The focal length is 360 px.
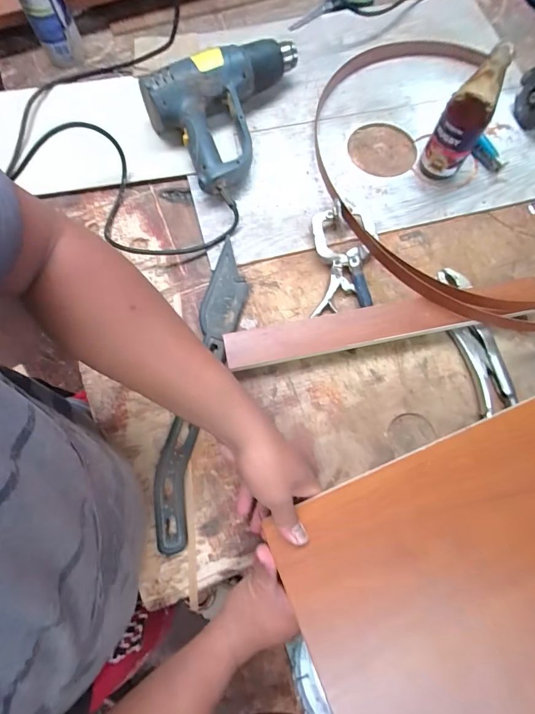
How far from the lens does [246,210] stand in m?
0.544

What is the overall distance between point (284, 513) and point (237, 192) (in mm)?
455

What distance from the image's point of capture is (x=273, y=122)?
60.1cm

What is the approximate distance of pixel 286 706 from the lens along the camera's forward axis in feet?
3.500

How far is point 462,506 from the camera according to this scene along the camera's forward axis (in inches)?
14.06

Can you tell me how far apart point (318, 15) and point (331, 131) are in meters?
0.281

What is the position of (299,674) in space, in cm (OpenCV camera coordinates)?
(5.6, 54.9, 62.6)

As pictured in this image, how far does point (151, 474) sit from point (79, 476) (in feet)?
0.624

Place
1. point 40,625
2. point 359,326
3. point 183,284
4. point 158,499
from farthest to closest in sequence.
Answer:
point 183,284 → point 359,326 → point 158,499 → point 40,625

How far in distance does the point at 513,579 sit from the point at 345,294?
1.189ft

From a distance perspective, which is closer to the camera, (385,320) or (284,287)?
(385,320)

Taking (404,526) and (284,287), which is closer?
(404,526)

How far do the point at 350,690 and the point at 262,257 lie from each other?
0.489 meters

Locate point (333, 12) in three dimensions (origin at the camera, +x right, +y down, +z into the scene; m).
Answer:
(0.123, -0.643, 0.676)

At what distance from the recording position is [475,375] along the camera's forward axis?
0.470 metres

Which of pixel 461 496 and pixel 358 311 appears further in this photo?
pixel 358 311

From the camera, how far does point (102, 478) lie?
0.285 m

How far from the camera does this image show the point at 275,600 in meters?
0.350

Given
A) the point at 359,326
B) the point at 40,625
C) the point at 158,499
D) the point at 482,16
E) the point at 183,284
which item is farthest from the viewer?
the point at 482,16

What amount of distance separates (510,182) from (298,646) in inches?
33.68

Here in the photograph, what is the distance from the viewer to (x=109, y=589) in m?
0.275

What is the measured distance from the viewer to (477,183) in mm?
564

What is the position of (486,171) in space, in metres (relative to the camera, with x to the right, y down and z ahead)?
(0.343, -0.290, 0.567)
